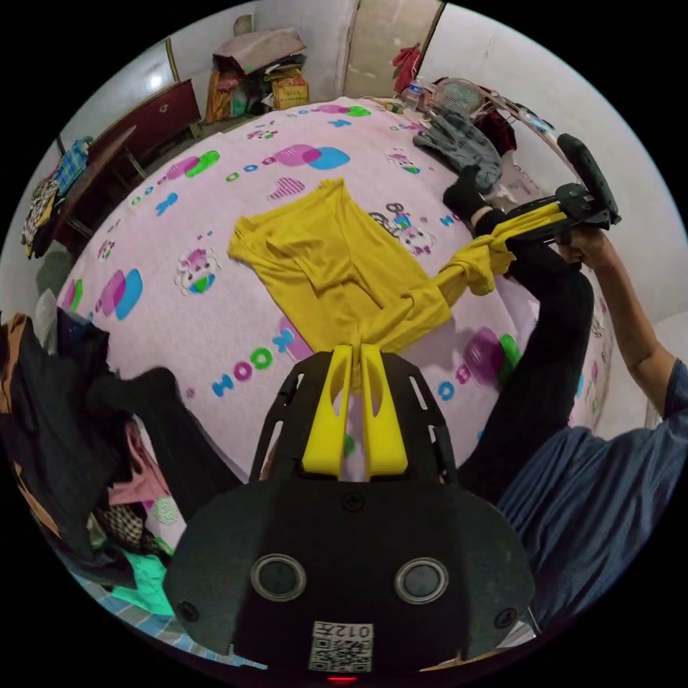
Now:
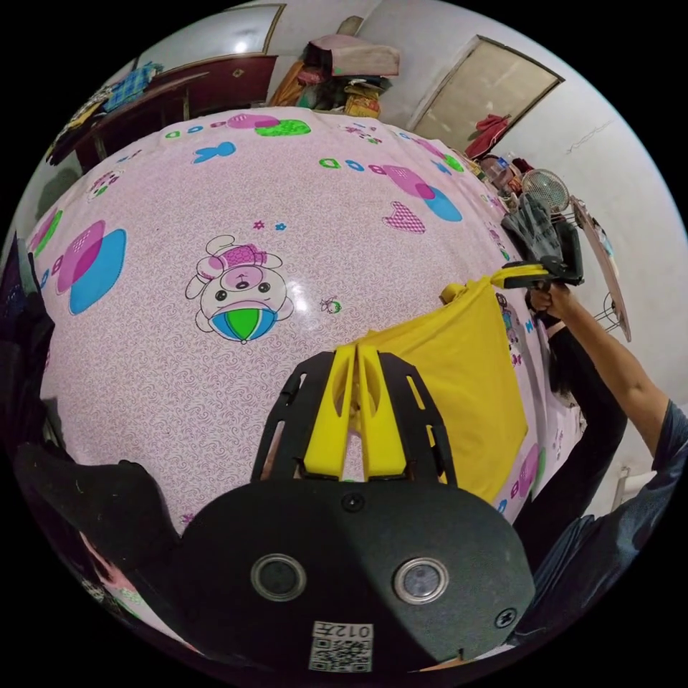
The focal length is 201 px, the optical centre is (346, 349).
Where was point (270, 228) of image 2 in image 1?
[205, 236]
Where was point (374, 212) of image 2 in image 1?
[263, 196]
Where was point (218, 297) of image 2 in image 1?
[189, 278]
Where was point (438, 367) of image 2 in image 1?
[311, 270]
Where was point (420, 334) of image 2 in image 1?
[293, 255]
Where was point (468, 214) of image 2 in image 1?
[362, 152]
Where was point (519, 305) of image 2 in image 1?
[428, 206]
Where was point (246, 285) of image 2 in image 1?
[200, 268]
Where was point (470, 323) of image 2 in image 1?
[341, 235]
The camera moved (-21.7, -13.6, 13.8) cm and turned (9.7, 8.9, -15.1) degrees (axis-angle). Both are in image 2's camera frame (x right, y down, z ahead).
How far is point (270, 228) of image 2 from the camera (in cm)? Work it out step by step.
Match in image 1: (205, 236)
Lens distortion: too large to triangulate
Depth ≈ 21.8 cm
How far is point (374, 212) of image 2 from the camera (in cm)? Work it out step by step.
Match in image 1: (263, 196)
Lens distortion: too large to triangulate
Depth ≈ 28.2 cm
